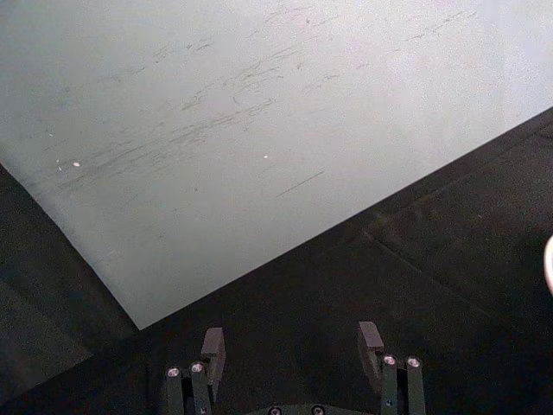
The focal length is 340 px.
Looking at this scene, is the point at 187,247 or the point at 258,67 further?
the point at 187,247

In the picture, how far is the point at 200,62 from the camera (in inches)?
24.38

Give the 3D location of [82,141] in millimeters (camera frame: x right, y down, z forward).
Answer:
(-343, -107, 593)

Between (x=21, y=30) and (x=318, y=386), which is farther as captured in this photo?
(x=21, y=30)

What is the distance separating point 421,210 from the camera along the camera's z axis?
1.364 feet

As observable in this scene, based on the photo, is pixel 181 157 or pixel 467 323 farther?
pixel 181 157

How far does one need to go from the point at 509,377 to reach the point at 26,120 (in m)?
0.71

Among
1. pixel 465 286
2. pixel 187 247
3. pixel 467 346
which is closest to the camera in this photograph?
pixel 467 346

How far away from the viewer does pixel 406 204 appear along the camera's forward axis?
0.44m

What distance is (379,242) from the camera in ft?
1.29

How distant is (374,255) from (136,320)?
56.8cm

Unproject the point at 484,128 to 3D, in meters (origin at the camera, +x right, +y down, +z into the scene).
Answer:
(0.551, -0.198, 0.901)

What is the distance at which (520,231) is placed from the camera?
0.34 m

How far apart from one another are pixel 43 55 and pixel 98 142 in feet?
0.50

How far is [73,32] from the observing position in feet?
1.78

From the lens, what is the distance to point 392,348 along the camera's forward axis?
0.910 ft

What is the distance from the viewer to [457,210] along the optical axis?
1.293 feet

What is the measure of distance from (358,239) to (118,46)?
503mm

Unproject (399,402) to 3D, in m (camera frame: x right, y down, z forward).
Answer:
(0.050, 0.081, 0.137)

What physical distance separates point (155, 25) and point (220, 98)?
16.1 cm

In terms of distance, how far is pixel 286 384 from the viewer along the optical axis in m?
0.28

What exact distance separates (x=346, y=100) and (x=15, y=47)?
23.44 inches

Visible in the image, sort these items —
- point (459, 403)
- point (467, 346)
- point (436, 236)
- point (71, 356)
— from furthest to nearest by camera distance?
point (71, 356) → point (436, 236) → point (467, 346) → point (459, 403)
